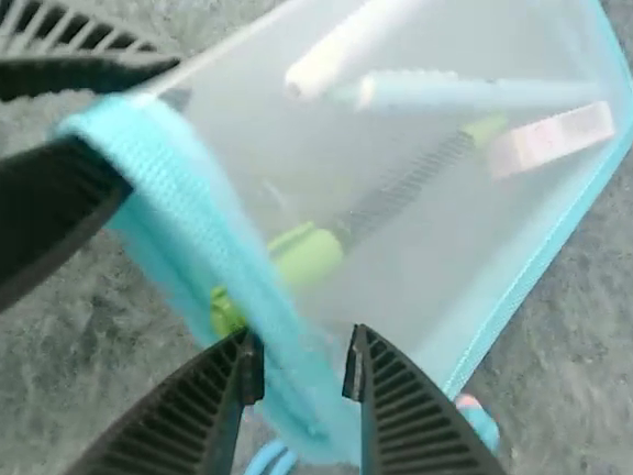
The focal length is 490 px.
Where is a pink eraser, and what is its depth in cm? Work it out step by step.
Location: (551, 137)
Endpoints: (542, 119), (556, 158)
Size in the image = sqrt((556 - 542)^2 + (158 - 119)^2) = 41 px
Real size: about 1.8 cm
Depth = focal length * real size / size in the image = 490 * 1.8 / 41 = 21.5 cm
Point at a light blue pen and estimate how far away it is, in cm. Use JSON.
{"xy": [463, 90], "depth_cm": 20.2}
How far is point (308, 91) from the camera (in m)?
0.18
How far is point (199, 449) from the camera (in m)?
0.09
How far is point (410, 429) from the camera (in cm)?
9.4
